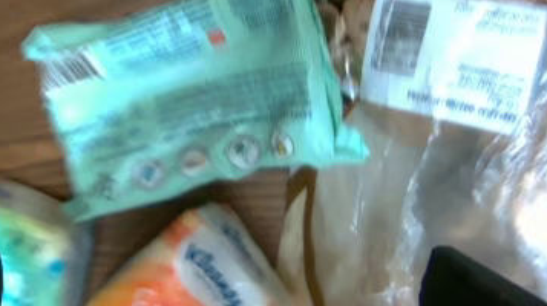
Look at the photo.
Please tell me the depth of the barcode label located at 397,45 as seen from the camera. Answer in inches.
Roughly 6.2 in
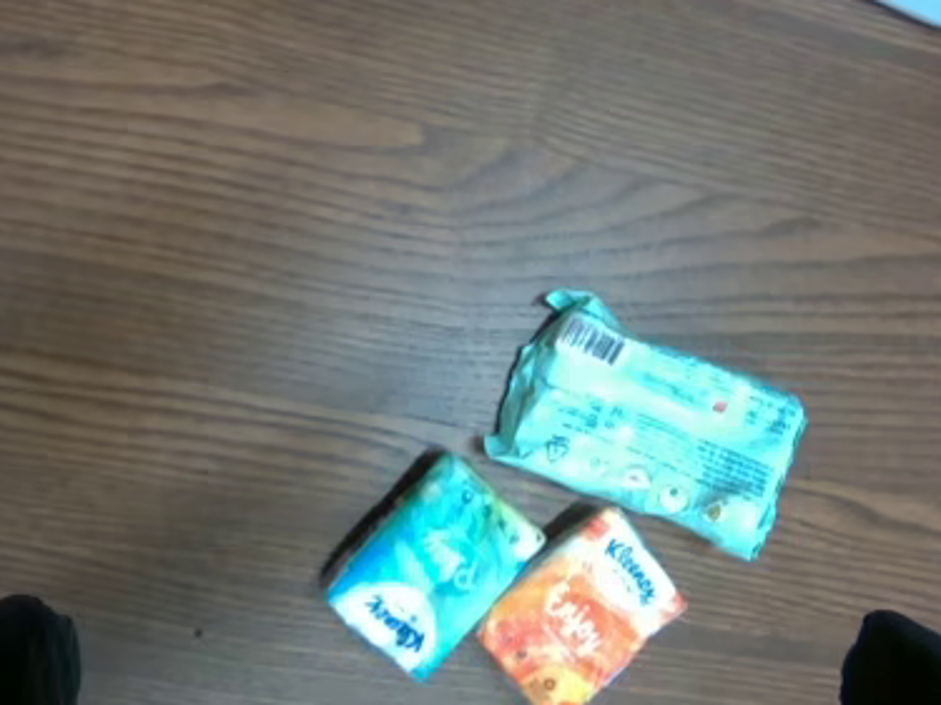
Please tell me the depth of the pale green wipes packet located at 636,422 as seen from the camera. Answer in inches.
Roughly 13.0 in
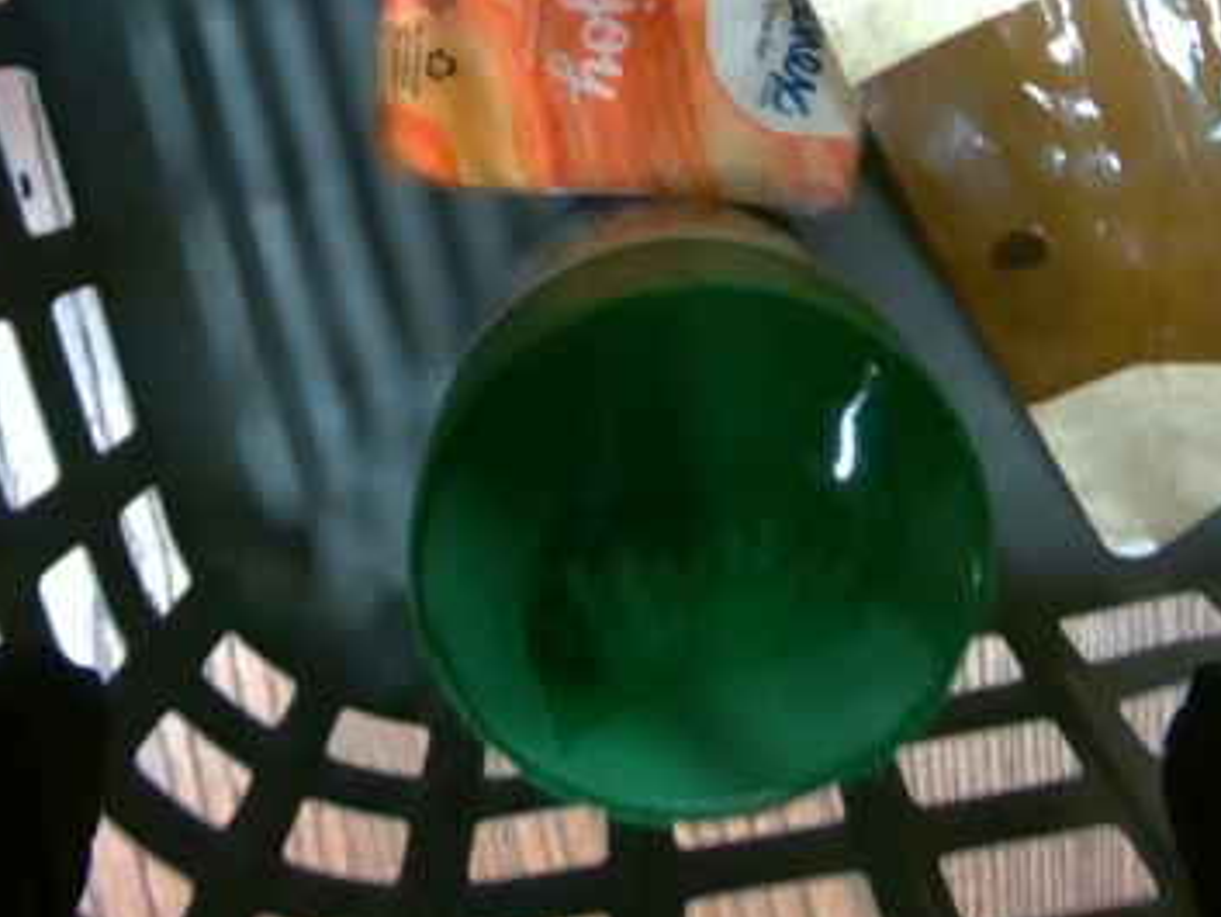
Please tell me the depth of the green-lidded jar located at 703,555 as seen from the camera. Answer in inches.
Roughly 5.0 in
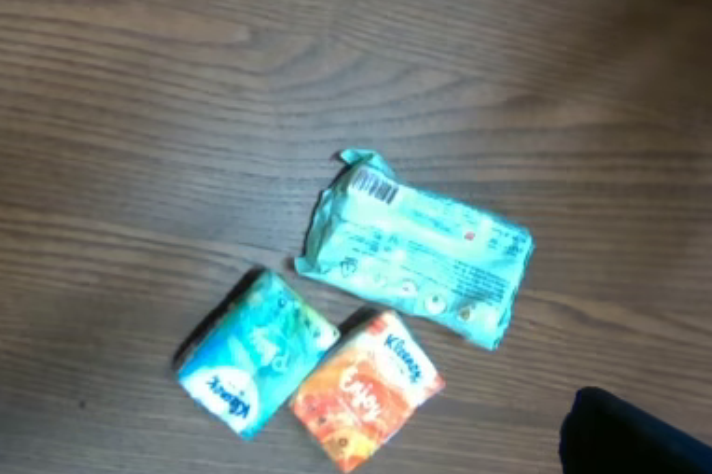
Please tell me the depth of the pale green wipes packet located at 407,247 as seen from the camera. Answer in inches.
Roughly 13.0 in
